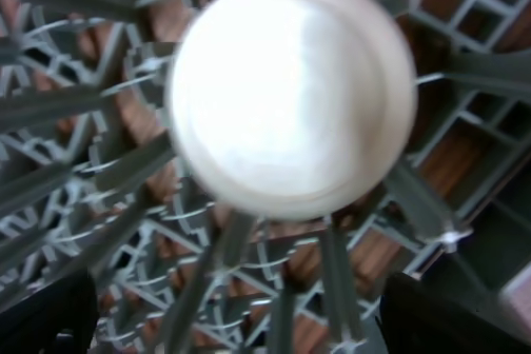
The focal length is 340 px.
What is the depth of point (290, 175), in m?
0.077
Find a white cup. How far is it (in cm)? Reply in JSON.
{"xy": [292, 91], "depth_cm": 7.2}
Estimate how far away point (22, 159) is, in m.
0.218
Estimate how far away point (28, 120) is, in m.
0.145
